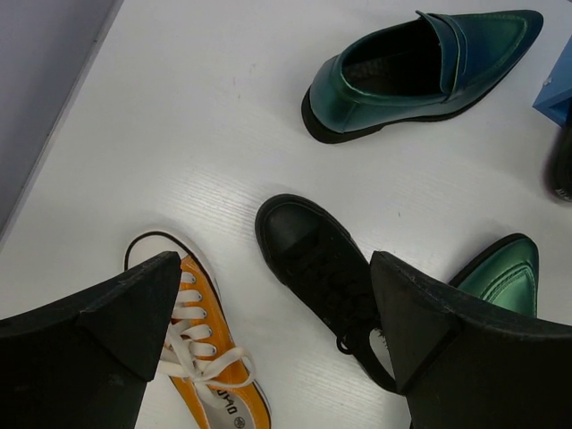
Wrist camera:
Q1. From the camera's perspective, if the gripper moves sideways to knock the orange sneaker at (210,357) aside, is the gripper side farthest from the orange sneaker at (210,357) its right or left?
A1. Right

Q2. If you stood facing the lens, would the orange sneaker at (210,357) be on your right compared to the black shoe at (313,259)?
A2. Yes

